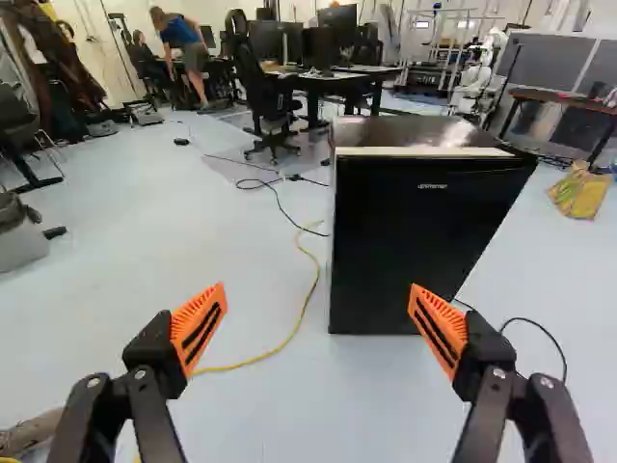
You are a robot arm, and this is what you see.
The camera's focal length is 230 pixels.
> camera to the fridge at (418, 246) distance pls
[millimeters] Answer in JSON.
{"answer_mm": 677}
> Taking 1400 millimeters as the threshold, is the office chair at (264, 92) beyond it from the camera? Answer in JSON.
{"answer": true}
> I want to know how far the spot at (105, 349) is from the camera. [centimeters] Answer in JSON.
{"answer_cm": 95.7}
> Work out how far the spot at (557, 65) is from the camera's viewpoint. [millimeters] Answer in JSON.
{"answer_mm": 2291}
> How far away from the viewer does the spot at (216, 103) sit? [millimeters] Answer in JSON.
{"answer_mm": 4583}
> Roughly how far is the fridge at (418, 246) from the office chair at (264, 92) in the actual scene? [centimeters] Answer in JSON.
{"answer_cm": 196.6}
